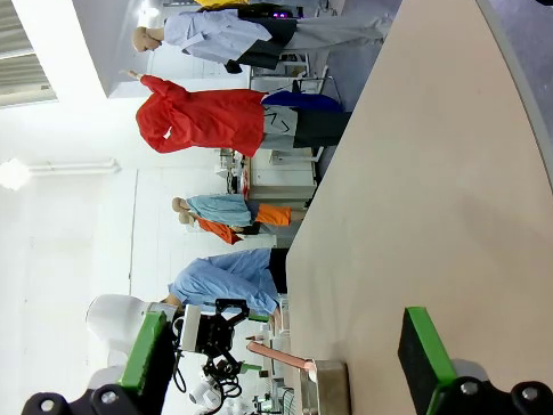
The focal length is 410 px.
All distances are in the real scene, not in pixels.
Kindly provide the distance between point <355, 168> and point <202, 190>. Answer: Around 4533 mm
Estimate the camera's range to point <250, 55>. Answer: Around 2256 mm
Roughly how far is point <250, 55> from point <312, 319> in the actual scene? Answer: Around 1750 mm
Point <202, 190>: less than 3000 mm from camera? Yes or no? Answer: No
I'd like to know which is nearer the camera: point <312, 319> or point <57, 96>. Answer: Point <312, 319>
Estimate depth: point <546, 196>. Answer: Around 220 mm
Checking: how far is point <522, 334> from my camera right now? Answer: Around 236 mm
